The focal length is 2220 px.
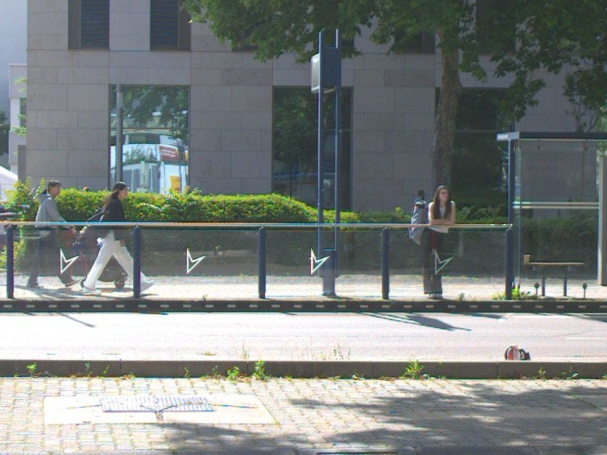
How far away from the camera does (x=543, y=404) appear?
1633 centimetres

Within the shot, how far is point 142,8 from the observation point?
222 ft

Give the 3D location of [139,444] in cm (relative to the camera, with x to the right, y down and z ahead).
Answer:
(-104, 137, 1402)

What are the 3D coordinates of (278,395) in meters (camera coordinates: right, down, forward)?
(-0.19, 1.25, 16.62)

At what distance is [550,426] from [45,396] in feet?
12.7

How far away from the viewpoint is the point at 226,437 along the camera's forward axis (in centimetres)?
1444

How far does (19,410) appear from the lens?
51.2 feet

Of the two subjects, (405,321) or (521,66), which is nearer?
(405,321)

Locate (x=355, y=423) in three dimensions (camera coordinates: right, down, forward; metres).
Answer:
(0.35, 1.32, 15.09)

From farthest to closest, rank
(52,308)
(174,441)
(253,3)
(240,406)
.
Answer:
(253,3), (52,308), (240,406), (174,441)

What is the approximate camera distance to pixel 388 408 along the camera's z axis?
15.9 metres

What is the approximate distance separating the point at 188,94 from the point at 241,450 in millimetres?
54598

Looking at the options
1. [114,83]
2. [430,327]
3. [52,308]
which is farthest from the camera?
[114,83]

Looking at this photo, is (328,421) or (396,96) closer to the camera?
(328,421)

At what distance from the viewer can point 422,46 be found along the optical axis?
5562 cm

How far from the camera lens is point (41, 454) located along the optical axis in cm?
1373

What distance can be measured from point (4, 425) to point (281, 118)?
5355 centimetres

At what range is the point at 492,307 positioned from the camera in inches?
1248

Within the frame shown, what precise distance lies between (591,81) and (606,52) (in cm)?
613

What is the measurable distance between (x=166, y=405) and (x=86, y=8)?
53.1 m

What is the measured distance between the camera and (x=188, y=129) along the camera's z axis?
6814 cm

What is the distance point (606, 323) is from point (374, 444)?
16.2m

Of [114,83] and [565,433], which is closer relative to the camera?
[565,433]
